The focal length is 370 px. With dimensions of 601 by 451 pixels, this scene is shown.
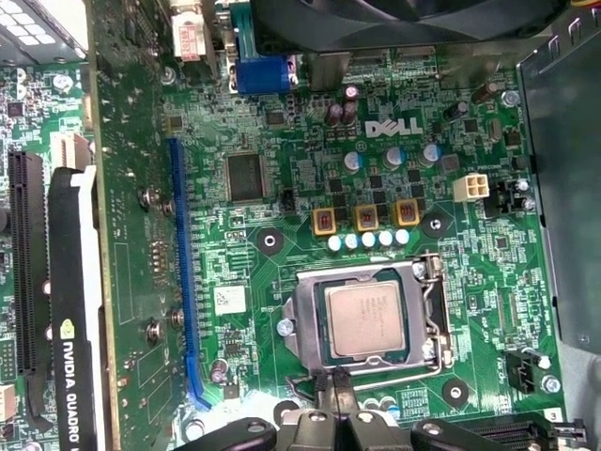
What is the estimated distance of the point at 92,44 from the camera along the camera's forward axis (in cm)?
9.3

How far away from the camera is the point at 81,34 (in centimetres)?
14.9

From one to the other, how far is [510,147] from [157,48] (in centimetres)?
16.1

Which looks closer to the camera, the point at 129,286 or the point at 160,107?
the point at 129,286

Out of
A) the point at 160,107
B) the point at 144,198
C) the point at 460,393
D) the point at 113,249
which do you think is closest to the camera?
the point at 113,249

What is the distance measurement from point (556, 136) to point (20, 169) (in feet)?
0.77

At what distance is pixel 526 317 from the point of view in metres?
0.17

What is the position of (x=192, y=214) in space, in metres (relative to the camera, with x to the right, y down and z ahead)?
(-0.048, -0.007, 0.162)

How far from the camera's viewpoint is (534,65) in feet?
0.58

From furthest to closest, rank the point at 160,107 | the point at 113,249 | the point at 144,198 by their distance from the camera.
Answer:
1. the point at 160,107
2. the point at 144,198
3. the point at 113,249

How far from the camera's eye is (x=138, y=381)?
0.10 metres

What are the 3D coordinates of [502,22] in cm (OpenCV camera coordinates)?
(6.3, -6.5, 11.4)

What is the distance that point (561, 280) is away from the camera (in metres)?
0.17

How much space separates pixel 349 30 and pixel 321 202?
0.07 metres

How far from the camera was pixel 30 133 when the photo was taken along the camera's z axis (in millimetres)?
160

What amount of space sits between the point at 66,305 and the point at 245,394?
0.304 feet

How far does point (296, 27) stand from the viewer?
0.11 m

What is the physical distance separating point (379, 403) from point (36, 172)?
17.7 cm

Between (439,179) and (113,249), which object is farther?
(439,179)

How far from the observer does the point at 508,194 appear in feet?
0.53

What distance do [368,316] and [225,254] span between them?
67 millimetres

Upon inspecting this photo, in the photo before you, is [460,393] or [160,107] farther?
[460,393]

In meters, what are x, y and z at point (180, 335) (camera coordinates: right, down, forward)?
(-0.046, 0.041, 0.142)
